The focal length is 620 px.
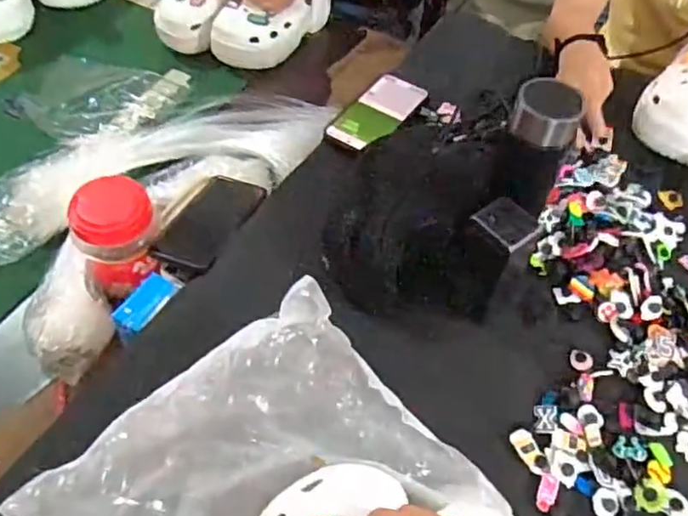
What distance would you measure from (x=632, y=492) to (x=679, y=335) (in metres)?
0.180

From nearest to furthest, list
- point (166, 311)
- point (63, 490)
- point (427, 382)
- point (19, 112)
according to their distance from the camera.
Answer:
1. point (63, 490)
2. point (427, 382)
3. point (166, 311)
4. point (19, 112)

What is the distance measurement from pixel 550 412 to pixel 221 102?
66.7 cm

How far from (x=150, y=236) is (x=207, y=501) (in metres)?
0.326

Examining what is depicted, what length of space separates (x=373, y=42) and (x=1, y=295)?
719 mm

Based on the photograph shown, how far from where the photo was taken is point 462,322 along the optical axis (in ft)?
2.100

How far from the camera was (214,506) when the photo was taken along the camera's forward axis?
50.1 centimetres

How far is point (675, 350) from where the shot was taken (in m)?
0.623

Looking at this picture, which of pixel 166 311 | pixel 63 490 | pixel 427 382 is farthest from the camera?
pixel 166 311

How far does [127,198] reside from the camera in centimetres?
68.9

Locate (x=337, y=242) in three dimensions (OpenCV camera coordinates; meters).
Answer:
(-0.007, -0.017, 0.664)

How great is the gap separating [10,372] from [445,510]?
0.577 meters

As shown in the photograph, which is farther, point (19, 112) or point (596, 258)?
point (19, 112)

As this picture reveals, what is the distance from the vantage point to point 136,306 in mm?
647

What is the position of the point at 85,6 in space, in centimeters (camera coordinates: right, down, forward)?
(-45.6, -44.4, 109.5)

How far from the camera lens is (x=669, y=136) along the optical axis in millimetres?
762

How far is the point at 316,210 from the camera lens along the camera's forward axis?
701 millimetres

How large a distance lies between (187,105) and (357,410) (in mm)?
625

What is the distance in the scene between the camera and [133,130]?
918 mm

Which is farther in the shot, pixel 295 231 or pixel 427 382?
pixel 295 231

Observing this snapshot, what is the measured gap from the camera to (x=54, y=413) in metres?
0.675

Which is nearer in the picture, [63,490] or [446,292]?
[63,490]

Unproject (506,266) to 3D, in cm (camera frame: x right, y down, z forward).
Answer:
(17.8, 0.9, 67.8)
